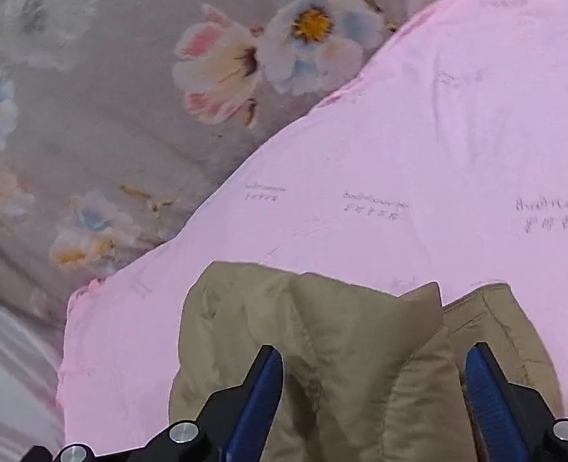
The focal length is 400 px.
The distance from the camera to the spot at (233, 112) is 27 inches.
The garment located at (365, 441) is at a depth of 4 inches.
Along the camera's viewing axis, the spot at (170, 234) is 34 inches out.
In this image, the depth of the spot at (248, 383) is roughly 4 inches.
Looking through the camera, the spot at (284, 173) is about 25 inches away.
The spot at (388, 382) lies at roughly 4 inches from the camera.
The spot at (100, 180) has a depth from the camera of 29 inches.
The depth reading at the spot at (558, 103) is 12 inches.
